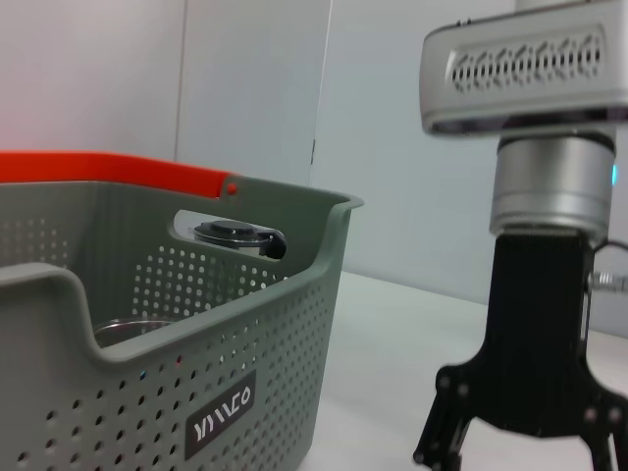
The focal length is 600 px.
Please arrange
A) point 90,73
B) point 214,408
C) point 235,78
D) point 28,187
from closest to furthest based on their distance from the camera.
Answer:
point 214,408 < point 28,187 < point 90,73 < point 235,78

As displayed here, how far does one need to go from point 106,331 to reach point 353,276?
598 mm

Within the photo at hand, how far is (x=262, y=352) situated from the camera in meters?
0.31

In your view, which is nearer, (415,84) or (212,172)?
(212,172)

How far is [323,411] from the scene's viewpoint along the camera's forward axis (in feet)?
1.66

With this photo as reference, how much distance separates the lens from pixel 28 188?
455 millimetres

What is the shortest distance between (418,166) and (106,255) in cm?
54.7

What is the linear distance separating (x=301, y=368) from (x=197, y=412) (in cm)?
11.8

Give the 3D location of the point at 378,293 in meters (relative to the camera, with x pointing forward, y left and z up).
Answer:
(0.879, -0.104, -0.081)

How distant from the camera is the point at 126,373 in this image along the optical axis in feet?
0.72

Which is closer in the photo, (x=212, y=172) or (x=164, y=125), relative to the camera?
(x=212, y=172)

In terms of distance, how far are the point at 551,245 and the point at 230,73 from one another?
0.52m

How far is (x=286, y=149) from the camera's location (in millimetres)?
901

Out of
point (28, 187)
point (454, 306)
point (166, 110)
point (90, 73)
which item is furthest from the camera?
point (454, 306)

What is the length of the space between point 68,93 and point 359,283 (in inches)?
21.18

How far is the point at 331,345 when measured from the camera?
655 mm

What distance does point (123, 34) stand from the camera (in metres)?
0.56

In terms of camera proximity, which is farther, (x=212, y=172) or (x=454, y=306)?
(x=454, y=306)

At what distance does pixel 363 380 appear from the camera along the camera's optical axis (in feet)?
1.89

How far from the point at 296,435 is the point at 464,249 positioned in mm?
581

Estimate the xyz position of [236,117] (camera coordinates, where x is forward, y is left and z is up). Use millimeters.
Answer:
(761, 89, 155)

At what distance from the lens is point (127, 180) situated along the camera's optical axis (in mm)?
512

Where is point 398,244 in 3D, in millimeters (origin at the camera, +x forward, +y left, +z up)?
(951, -146, -9)
